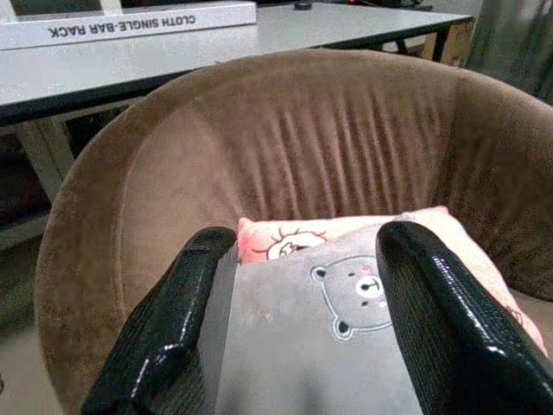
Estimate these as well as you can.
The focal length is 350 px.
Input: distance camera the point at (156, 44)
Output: The camera is 79.8 cm from the point at (156, 44).
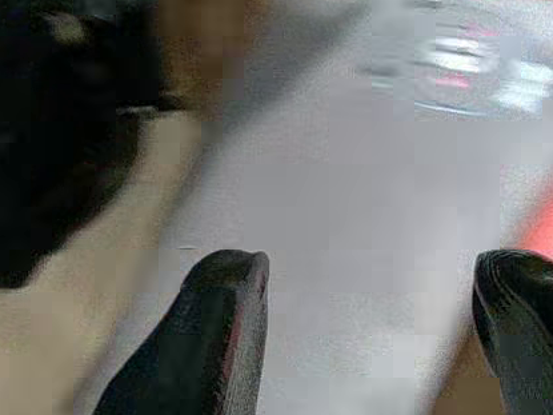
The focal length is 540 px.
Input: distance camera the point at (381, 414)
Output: The camera is 28.1 cm from the point at (381, 414).
